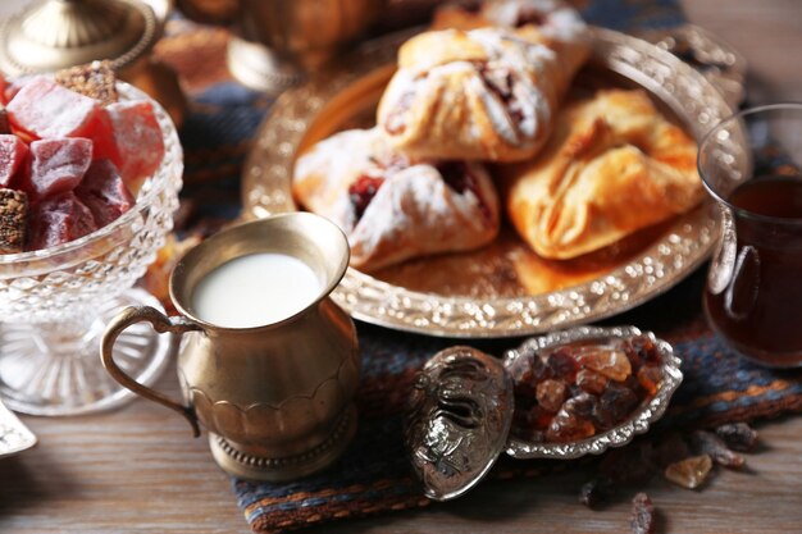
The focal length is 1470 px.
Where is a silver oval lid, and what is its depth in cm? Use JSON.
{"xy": [458, 420], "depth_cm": 66.8}
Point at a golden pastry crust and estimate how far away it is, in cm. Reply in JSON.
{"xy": [473, 95], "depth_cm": 77.5}
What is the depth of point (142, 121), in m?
0.702
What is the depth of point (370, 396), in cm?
72.8
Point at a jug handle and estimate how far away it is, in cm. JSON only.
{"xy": [159, 328], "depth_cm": 63.7}
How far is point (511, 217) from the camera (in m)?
0.796
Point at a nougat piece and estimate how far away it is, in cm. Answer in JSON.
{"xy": [91, 81], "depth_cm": 71.5}
